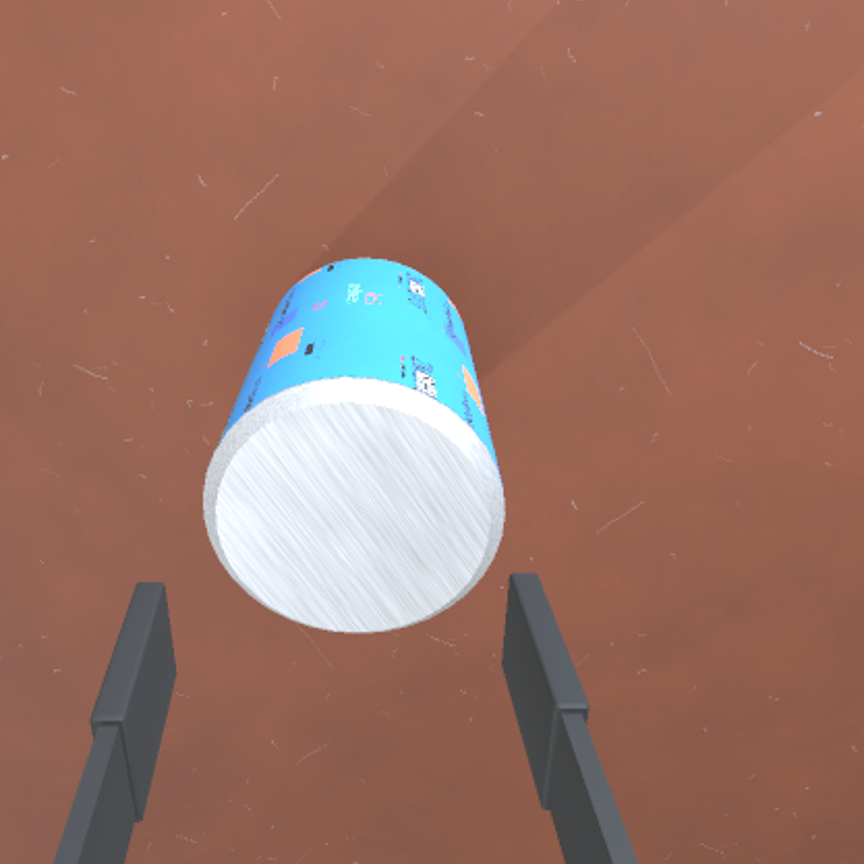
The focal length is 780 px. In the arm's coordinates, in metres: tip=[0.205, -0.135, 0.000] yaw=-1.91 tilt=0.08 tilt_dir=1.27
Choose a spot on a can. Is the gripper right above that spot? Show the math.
Can: at (357, 456)
Where the gripper would land: (348, 515)
Gap right in the picture ~ 0.003 m
Gap up in the picture ~ 0.017 m
Picture right, in the arm's axes = (cos(yaw), sin(yaw)) = (cos(-1.91), sin(-1.91)) = (-0.333, -0.943)
Picture up, in the arm's axes = (-sin(yaw), cos(yaw)) = (0.943, -0.333)
Move = gap right * picture right + gap up * picture up = 0.003 * (-0.333, -0.943) + 0.017 * (0.943, -0.333) = (0.015, -0.008) m
Target = tip + move = (0.205, -0.135) + (0.015, -0.008) = (0.220, -0.143) m
Distance to move = sqrt(0.015**2 + (-0.008)**2) = 0.017 m
Lined up (within 0.02 m)? 0.017 < 0.02, so yes
